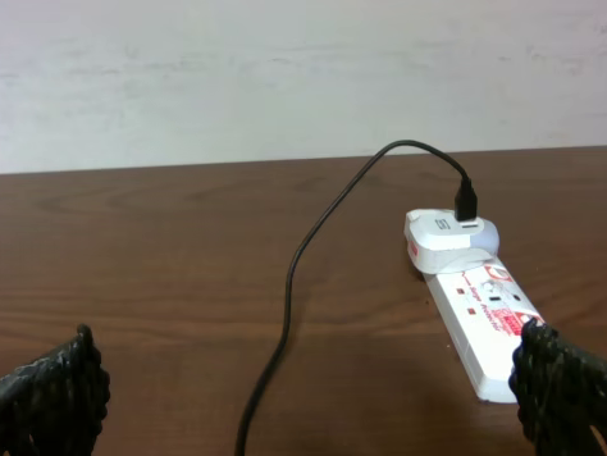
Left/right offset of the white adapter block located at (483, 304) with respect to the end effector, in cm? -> Right 13.1 cm.
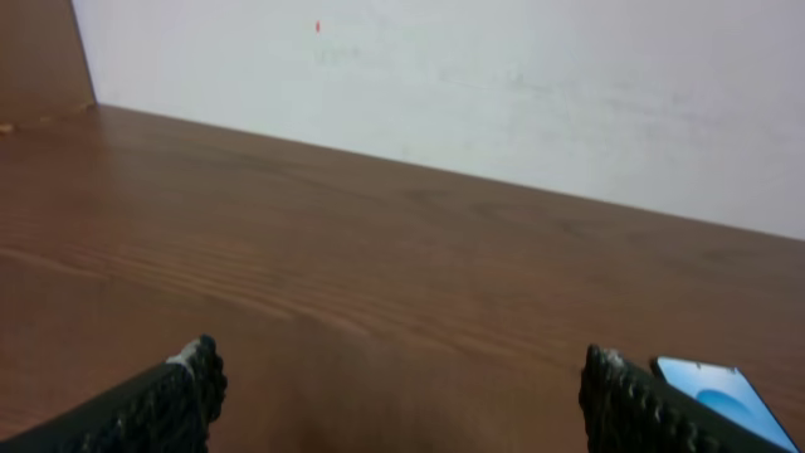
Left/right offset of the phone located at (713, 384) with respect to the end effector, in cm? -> Right 24.2 cm.
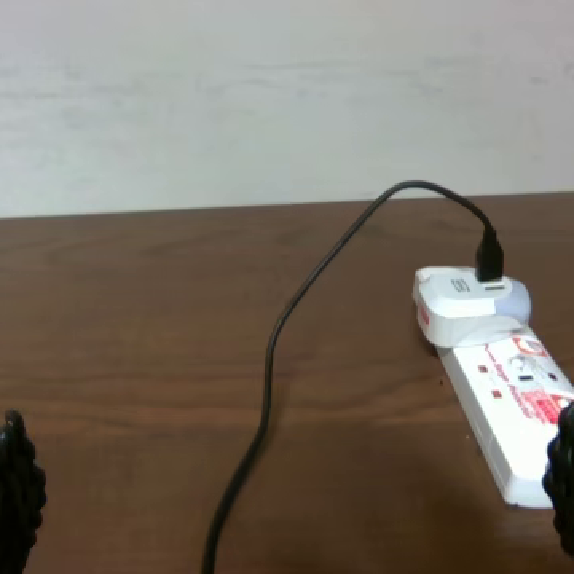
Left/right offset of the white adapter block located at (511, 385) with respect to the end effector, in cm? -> Right 13.1 cm.
